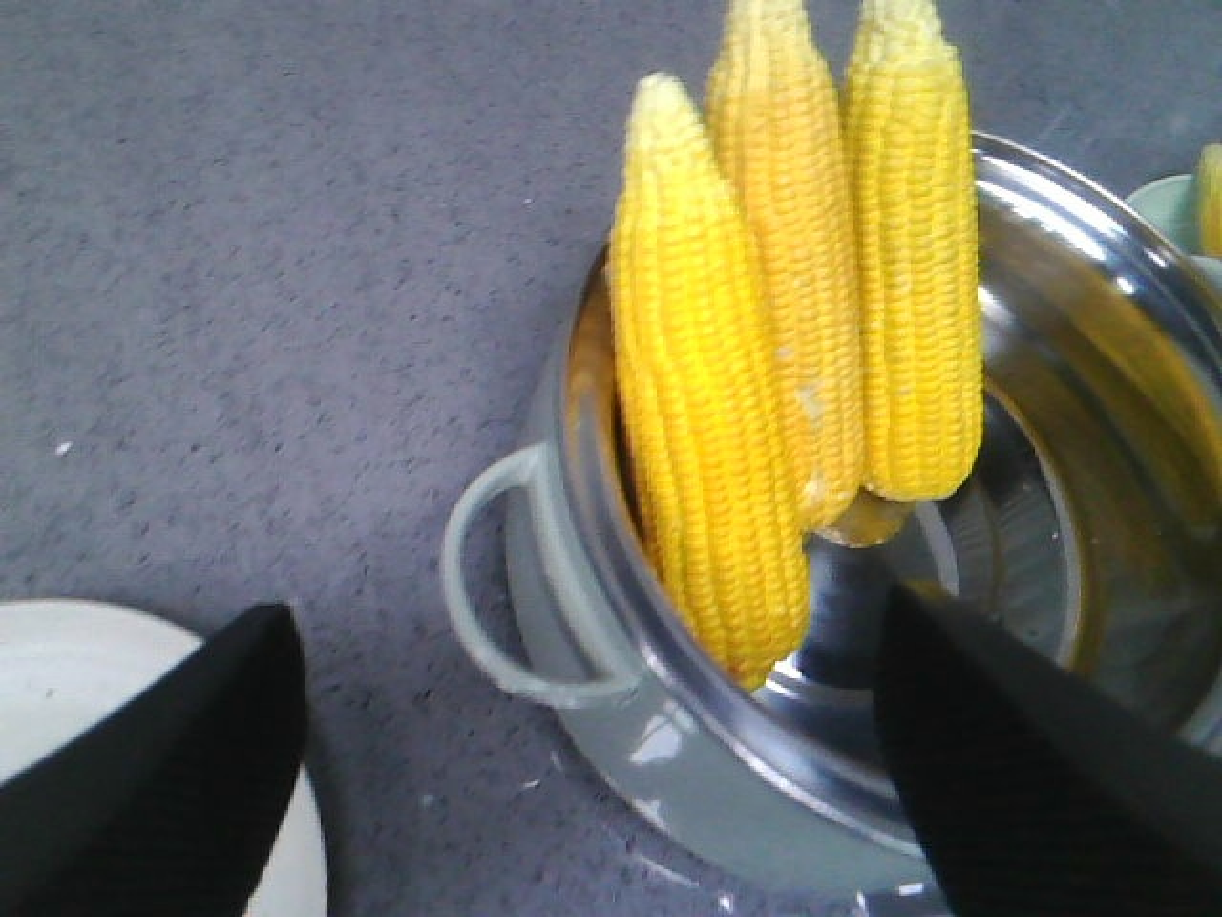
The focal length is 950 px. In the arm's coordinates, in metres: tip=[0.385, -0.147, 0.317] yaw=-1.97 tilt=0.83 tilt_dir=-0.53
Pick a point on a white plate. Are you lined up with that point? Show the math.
White plate: at (79, 658)
Going straight down, the gripper lands at: (471, 796)
Offset right in the picture ≈ -0.136 m
Offset up in the picture ≈ 0.042 m
Picture right, in the arm's axes = (cos(yaw), sin(yaw)) = (cos(-1.97), sin(-1.97)) = (-0.389, -0.921)
Picture up, in the arm's axes = (-sin(yaw), cos(yaw)) = (0.921, -0.389)
Move = offset right × picture right + offset up × picture up = -0.136 × (-0.389, -0.921) + 0.042 × (0.921, -0.389) = (0.092, 0.109) m
New position = tip + move = (0.385, -0.147) + (0.092, 0.109) = (0.477, -0.038) m
Length of the move = √(0.092² + 0.109²) = 0.143 m
Lined up (within 0.02 m)? 0.143 ≥ 0.02, so no
